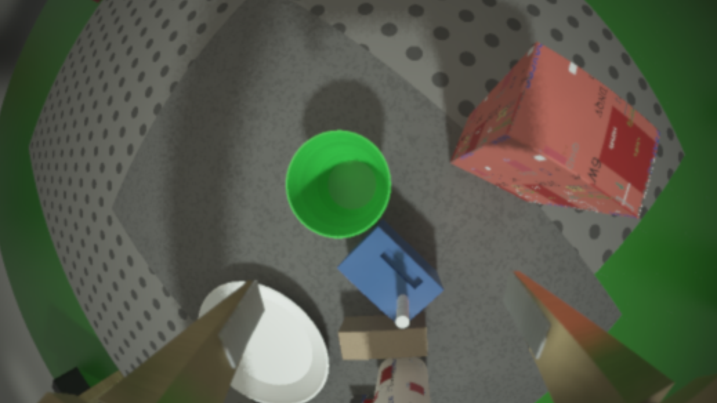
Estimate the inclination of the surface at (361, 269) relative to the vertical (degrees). 90
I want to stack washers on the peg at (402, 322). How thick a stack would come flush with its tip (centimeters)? 4.1
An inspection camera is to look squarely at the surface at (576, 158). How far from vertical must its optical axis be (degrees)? 0
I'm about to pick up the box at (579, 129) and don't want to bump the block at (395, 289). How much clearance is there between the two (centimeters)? 8.1
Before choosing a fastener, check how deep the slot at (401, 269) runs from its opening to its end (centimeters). 0.7
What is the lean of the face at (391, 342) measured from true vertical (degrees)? 90
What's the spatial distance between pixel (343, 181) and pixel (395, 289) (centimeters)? 11.1
